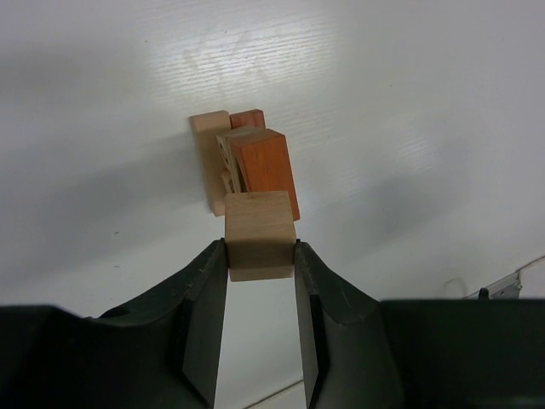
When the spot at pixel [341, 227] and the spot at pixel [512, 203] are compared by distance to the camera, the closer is the spot at pixel [341, 227].
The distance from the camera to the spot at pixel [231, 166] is 250 millimetres.
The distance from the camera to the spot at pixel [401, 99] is 348 millimetres.
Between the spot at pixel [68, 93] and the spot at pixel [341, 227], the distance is 283 millimetres.
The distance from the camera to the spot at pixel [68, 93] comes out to 243 millimetres.
